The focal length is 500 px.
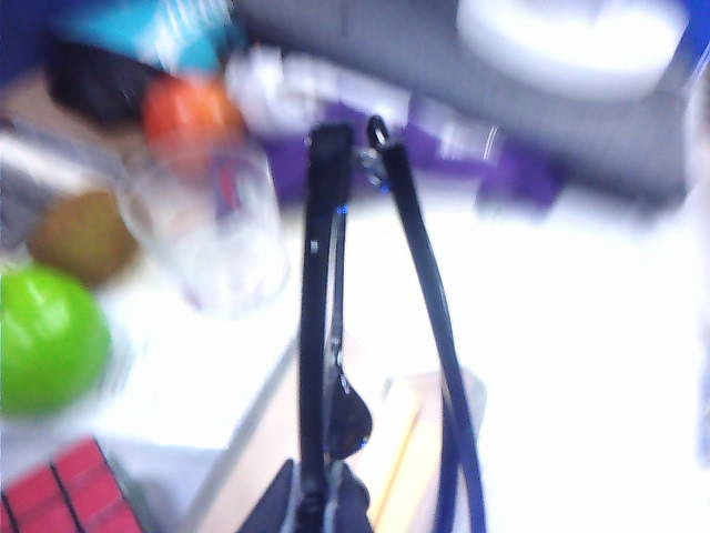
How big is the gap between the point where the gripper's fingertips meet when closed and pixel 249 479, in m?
0.193

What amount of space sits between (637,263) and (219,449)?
31.6cm

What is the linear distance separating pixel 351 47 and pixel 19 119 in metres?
0.299

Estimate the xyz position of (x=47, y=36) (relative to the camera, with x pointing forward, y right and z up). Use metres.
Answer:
(0.472, -0.297, 0.217)

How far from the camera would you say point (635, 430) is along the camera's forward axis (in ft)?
0.948

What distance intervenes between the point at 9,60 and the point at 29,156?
0.484 feet

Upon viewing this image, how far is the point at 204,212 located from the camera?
334 mm

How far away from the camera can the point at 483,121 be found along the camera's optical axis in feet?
1.321

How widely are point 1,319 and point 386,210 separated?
0.835ft

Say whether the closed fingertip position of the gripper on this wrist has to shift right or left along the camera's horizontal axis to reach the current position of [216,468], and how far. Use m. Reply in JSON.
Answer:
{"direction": "left", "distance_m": 0.069}

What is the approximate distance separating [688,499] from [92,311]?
0.335m

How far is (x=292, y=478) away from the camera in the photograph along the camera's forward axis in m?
0.087

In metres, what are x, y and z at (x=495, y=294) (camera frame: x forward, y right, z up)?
(0.351, 0.091, -0.019)

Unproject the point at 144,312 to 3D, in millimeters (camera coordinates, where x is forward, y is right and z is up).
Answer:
(327, -142, -29)

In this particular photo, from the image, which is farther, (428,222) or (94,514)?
(428,222)

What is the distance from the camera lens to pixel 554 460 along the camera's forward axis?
27.6 centimetres

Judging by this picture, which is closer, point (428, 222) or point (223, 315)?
point (223, 315)

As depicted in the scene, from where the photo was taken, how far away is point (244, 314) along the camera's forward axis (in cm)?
31.4

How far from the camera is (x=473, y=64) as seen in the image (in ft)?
1.433

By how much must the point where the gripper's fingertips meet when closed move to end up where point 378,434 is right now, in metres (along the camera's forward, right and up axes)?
(0.184, 0.017, -0.054)

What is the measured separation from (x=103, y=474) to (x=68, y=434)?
0.276ft

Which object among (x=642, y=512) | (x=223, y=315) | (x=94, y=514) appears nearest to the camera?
(x=94, y=514)

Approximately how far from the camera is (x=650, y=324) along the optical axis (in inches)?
13.37

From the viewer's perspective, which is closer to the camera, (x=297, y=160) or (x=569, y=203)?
(x=297, y=160)

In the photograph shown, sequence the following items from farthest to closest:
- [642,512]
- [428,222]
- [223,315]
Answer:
[428,222], [223,315], [642,512]

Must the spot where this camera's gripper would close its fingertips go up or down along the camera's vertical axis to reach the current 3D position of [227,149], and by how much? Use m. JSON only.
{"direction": "up", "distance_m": 0.108}

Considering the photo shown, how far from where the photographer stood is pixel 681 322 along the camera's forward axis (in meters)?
0.342
